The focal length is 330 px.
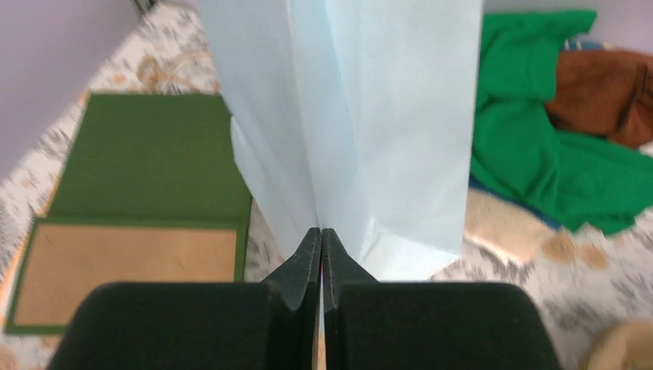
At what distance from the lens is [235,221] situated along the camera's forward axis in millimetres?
339

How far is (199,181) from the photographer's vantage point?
35.3 centimetres

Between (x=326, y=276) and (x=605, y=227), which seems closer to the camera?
(x=326, y=276)

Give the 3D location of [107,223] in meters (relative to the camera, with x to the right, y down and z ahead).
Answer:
(-0.219, 0.035, 0.326)

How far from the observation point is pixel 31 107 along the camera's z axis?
398mm

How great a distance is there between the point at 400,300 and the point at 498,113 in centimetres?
33.2

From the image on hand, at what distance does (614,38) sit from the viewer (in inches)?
14.11

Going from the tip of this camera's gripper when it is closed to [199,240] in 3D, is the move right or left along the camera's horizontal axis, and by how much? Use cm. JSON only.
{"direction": "left", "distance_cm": 12.5}

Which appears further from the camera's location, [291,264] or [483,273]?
[483,273]

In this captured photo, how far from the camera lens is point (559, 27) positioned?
1.072 feet

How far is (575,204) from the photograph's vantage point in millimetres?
300

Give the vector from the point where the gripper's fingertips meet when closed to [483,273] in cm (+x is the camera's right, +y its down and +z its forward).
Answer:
(16.5, 7.0, 19.7)

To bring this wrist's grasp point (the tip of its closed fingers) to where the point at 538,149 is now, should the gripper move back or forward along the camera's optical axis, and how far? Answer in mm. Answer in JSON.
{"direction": "forward", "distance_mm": 146}

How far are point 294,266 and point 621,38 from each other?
1.506ft

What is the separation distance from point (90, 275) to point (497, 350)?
1.230 feet

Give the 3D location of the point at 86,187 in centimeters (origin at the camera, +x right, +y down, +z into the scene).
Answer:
(-25.5, -0.1, 34.5)

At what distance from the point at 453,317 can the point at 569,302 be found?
0.400 m

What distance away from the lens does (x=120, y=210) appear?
1.102 ft

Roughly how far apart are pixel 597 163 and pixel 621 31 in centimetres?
16.5

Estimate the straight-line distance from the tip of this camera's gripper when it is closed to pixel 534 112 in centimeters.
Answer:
26.9

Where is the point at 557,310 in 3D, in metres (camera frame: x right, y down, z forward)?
(0.233, 0.124, 0.334)

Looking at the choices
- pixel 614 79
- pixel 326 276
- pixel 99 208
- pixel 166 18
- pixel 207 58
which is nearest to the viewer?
pixel 326 276

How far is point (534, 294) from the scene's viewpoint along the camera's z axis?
1.114 feet

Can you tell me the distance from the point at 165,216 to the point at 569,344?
42.0 centimetres

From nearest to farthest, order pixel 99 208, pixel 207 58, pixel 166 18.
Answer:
pixel 99 208 < pixel 207 58 < pixel 166 18

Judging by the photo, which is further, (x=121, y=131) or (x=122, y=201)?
(x=121, y=131)

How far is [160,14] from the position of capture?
0.486m
